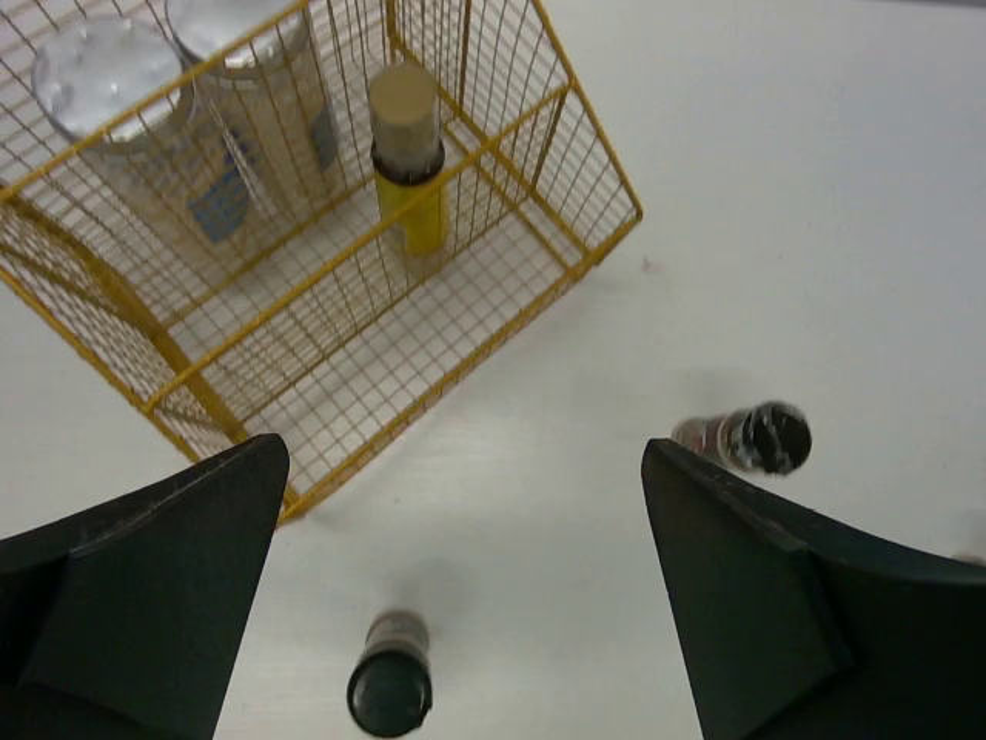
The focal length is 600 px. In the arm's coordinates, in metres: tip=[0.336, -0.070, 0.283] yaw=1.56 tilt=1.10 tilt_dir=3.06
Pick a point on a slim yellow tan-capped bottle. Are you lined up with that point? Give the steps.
Slim yellow tan-capped bottle: pixel (407, 154)
Going straight down, the gripper lands at: (423, 488)
Gap right in the picture ~ -0.019 m
Gap up in the picture ~ 0.143 m
Picture right, in the arm's axes = (cos(yaw), sin(yaw)) = (cos(1.56), sin(1.56)) = (0.011, 1.000)
Picture up, in the arm's axes = (-sin(yaw), cos(yaw)) = (-1.000, 0.011)
Move = gap right * picture right + gap up * picture up = -0.019 * (0.011, 1.000) + 0.143 * (-1.000, 0.011) = (-0.143, -0.017) m
Target = tip + move = (0.336, -0.070) + (-0.143, -0.017) = (0.193, -0.087) m
Length of the move = sqrt((-0.143)**2 + (-0.017)**2) = 0.144 m
Lined up (within 0.02 m)? 0.144 >= 0.02, so no
